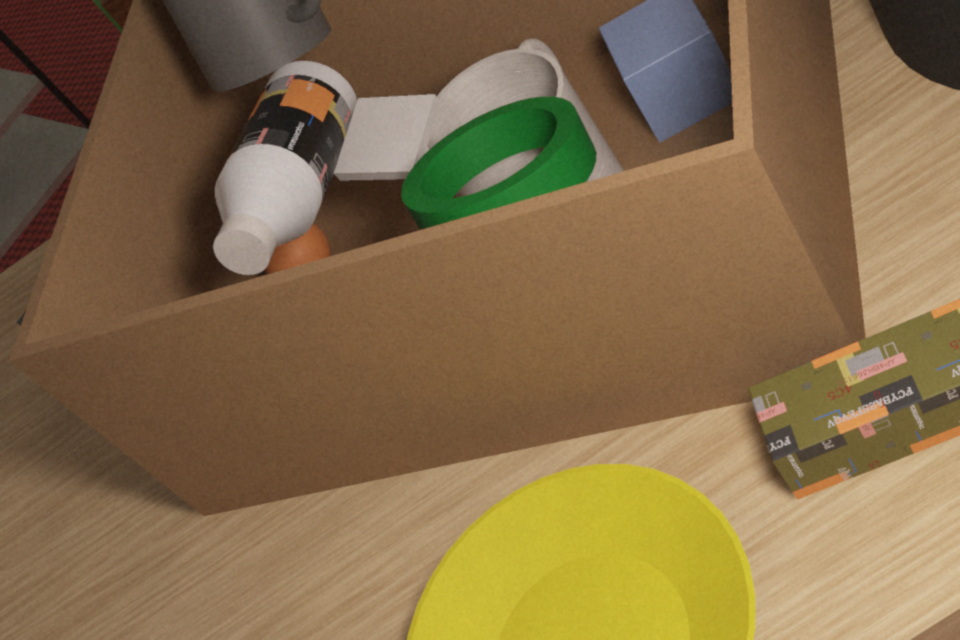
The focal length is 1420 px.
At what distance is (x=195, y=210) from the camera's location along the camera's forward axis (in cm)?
90.2

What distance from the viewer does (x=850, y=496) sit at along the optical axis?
0.654 m

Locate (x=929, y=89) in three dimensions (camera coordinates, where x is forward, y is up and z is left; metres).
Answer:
(0.776, 0.126, -0.245)

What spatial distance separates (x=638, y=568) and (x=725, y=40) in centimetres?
35.7

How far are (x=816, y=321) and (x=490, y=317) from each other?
0.496 ft

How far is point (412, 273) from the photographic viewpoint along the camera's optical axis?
25.67 inches

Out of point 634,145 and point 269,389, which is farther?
point 634,145

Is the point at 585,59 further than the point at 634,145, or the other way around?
the point at 585,59

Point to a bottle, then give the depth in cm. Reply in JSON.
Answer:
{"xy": [281, 164], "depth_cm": 75.4}

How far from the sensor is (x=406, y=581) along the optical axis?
74.9 cm

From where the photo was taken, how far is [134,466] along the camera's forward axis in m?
0.909

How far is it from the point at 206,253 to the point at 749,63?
1.380 feet

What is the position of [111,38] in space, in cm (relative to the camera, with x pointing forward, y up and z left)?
(278.3, 55.1, 72.1)

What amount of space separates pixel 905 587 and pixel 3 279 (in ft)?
2.507

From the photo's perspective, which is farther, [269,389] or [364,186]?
[364,186]

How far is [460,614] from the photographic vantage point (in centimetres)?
70.2

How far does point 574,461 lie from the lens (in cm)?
74.2

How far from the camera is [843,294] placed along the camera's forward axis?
26.54 inches
